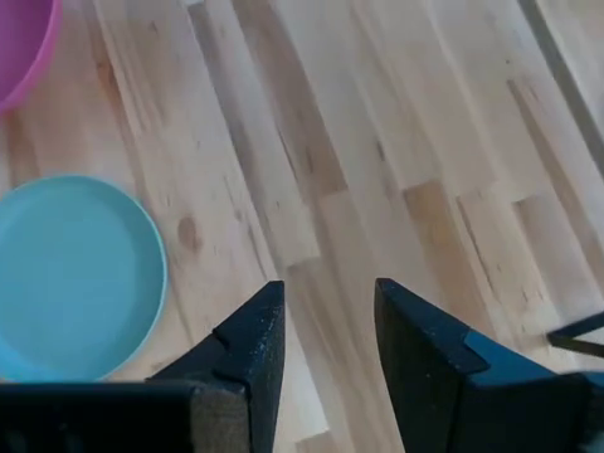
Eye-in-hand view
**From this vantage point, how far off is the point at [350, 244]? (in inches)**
14.7 inches

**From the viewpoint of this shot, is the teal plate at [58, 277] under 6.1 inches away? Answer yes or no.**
no

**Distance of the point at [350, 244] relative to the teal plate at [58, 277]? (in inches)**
10.6 inches

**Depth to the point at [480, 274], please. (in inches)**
14.5 inches

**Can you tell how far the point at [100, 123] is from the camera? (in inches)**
15.3 inches

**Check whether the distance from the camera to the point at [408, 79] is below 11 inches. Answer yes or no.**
no

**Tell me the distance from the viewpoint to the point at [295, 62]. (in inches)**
15.7 inches

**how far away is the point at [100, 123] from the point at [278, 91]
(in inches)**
6.9 inches

